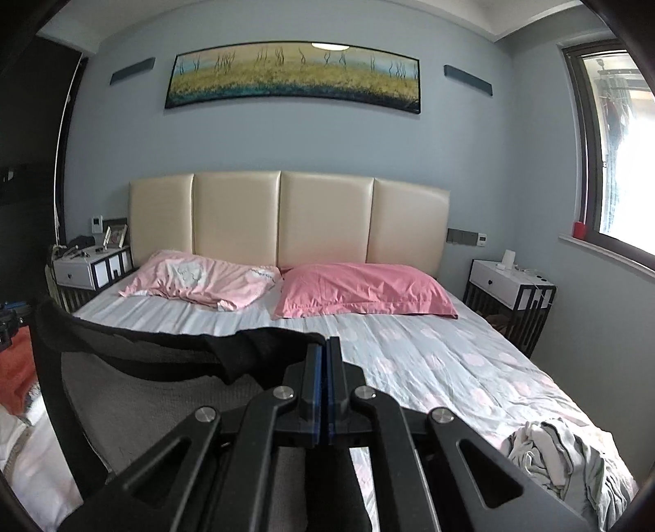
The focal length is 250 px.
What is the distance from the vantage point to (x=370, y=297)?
37.46 inches

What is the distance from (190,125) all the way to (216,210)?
21.51 inches

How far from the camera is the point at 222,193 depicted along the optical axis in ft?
3.709

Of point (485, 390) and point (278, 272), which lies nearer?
point (485, 390)

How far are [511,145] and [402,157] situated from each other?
3.025ft

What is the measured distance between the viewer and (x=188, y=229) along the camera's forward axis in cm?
117.6

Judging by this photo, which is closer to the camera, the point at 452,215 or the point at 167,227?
the point at 167,227

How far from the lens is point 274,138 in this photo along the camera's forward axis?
1.143 m

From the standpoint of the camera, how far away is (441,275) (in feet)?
4.786

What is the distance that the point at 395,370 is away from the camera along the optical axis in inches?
24.36

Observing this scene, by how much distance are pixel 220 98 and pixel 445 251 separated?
158.7 cm

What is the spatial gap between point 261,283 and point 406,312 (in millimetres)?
609

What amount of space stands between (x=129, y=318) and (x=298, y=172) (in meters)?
0.995

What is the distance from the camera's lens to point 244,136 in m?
1.121

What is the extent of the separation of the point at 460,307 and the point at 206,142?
1.521 metres

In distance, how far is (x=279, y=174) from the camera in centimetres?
114.8

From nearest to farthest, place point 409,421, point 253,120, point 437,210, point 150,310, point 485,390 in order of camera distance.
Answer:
point 409,421
point 485,390
point 150,310
point 253,120
point 437,210

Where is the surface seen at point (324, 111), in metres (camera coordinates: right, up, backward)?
(-0.001, 0.864, -1.119)

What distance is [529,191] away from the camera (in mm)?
1225

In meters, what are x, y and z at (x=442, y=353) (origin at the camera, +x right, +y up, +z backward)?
(0.362, -0.238, -0.687)

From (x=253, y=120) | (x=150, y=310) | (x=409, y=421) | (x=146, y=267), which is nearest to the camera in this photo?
(x=409, y=421)

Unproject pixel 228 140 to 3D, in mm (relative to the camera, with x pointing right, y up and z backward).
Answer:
(-506, 714, -1120)
